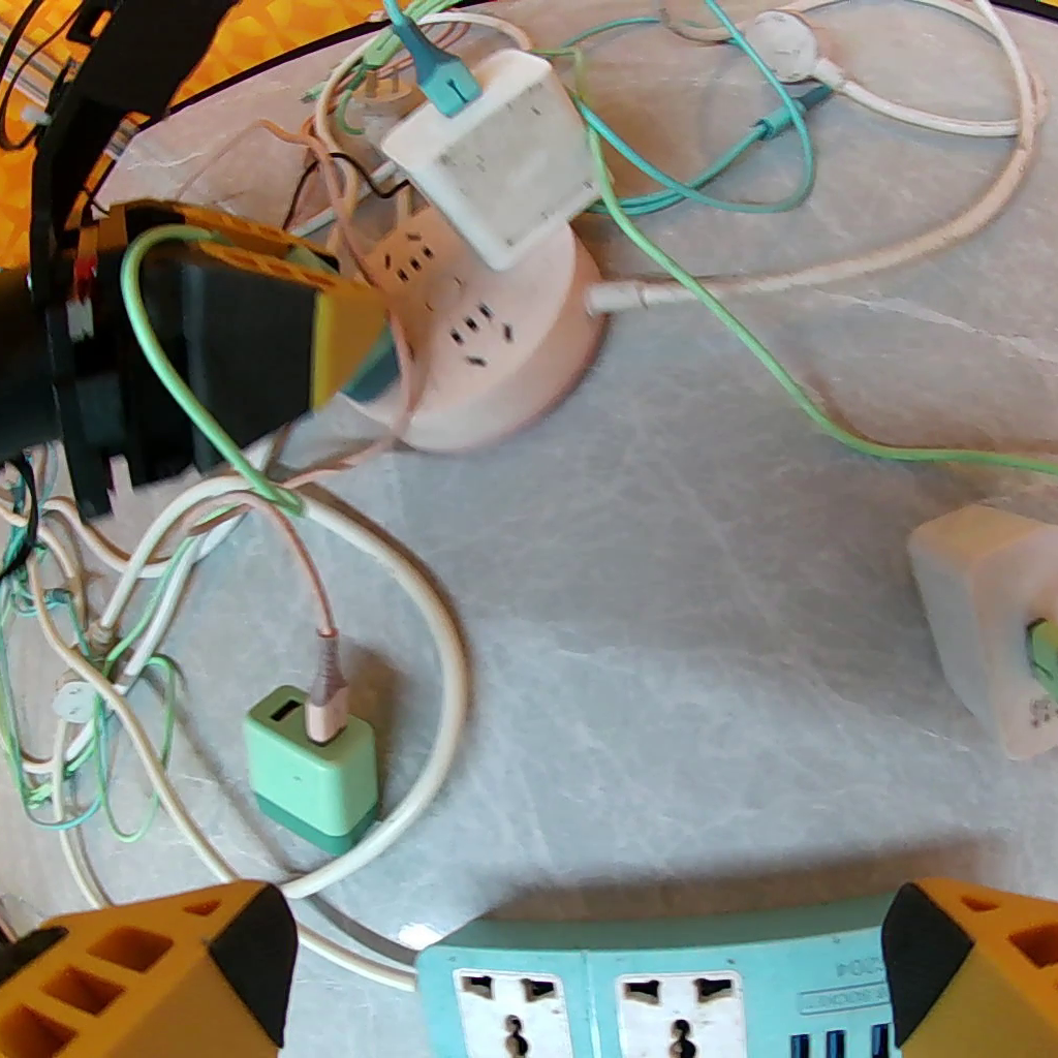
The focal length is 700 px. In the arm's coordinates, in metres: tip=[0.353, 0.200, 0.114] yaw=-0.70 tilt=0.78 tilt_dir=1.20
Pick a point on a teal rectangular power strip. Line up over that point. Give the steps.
Teal rectangular power strip: at (668, 993)
Where the gripper would land: (695, 826)
Gap right in the image ~ -0.002 m
Gap up in the image ~ -0.045 m
Image right, in the arm's axes = (cos(yaw), sin(yaw)) = (cos(-0.70), sin(-0.70)) = (0.765, -0.644)
Image up, in the arm's axes = (-sin(yaw), cos(yaw)) = (0.644, 0.765)
Move = gap right * image right + gap up * image up = -0.002 * (0.765, -0.644) + (-0.045) * (0.644, 0.765) = (-0.031, -0.033) m
Goal = tip + move = (0.353, 0.200) + (-0.031, -0.033) = (0.322, 0.167) m
Distance to move = sqrt((-0.031)**2 + (-0.033)**2) = 0.045 m
Already lined up (within 0.02 m)? 0.045 >= 0.02, so no
